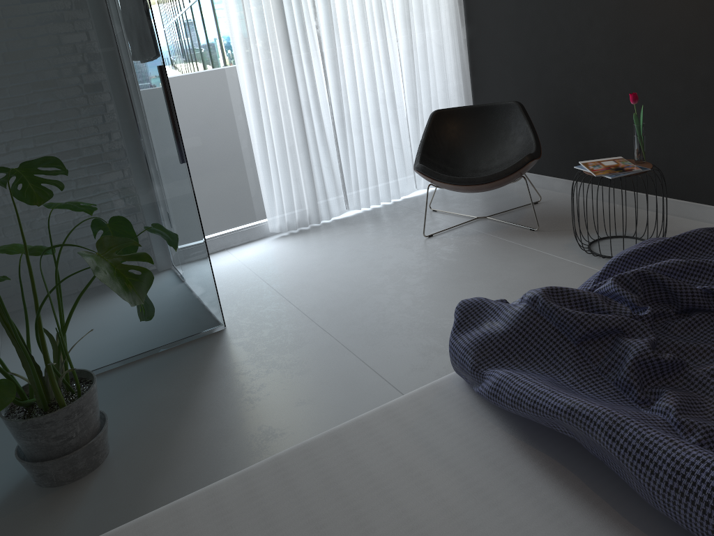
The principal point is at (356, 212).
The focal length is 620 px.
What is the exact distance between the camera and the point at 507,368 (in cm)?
135

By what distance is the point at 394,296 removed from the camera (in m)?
3.07

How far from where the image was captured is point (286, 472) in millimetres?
1291

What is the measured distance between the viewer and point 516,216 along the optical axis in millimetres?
3940

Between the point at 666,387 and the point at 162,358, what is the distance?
87.8 inches

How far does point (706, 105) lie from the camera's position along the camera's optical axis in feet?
10.5

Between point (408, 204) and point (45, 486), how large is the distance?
10.0ft

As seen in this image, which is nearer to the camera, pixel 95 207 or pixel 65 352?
pixel 65 352

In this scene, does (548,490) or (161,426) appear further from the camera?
(161,426)

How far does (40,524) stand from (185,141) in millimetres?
2550

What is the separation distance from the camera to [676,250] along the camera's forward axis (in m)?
1.63

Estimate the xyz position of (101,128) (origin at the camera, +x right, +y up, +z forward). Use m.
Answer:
(-1.07, 0.36, 2.59)

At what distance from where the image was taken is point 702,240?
5.29ft

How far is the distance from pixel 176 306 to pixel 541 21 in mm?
2900

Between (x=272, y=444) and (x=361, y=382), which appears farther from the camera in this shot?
(x=361, y=382)

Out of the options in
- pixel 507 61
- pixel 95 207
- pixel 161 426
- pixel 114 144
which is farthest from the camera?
pixel 507 61

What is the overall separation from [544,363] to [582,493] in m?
0.28

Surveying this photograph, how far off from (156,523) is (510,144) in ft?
10.8

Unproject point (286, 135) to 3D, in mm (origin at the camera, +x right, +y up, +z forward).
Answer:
(-484, 532, 4209)

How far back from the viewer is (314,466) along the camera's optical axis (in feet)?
4.25

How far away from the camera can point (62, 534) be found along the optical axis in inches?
72.3

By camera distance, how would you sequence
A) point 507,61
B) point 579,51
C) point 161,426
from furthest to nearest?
point 507,61 > point 579,51 > point 161,426

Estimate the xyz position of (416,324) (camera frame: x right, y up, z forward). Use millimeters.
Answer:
(267, -500, 2753)
